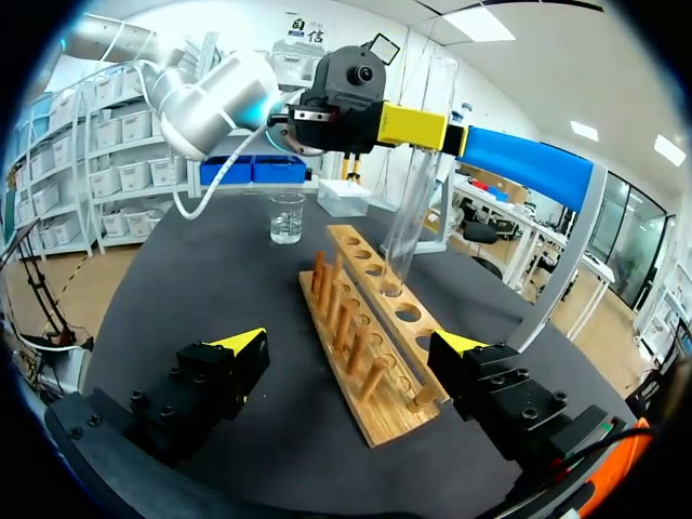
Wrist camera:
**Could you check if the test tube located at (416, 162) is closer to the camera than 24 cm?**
Yes

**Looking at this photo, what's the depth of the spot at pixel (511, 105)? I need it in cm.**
Looks like 284.1 cm.

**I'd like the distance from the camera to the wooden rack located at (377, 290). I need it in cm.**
Somewhere near 19.3 cm.

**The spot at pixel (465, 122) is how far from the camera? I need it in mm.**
It's about 280 mm away.

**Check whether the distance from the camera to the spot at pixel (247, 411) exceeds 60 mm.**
Yes

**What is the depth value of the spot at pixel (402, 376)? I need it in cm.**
It's about 19.2 cm away.

